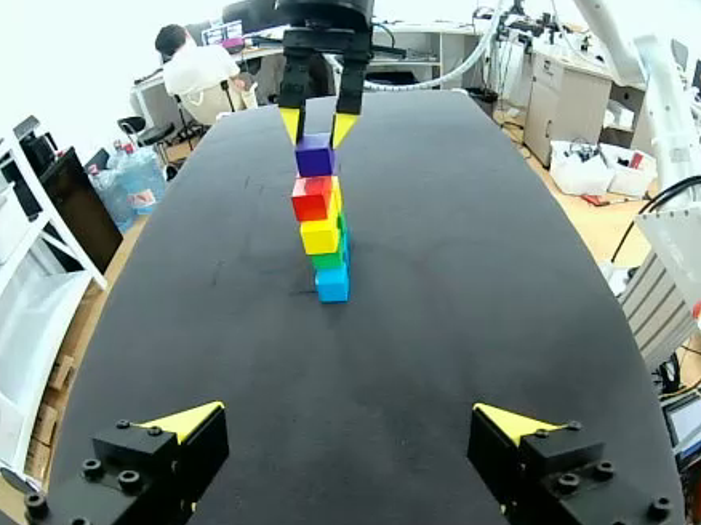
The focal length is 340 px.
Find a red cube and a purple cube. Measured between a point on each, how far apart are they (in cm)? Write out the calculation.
Red cube: pixel (311, 191), depth ≈ 29.9 cm
Purple cube: pixel (316, 157), depth ≈ 28.9 cm
Offset across the image ≈ 3.0 cm
Depth offset = 29.9 − 28.9 = 1.0 cm
Straight-line distance = √(offset across the image² + depth offset²) = √(3.0² + 1.0²) = 3.2 cm
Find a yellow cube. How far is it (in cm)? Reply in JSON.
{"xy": [319, 234], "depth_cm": 31.4}
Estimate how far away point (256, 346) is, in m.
0.34
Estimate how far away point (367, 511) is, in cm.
22.8
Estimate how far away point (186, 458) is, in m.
0.07
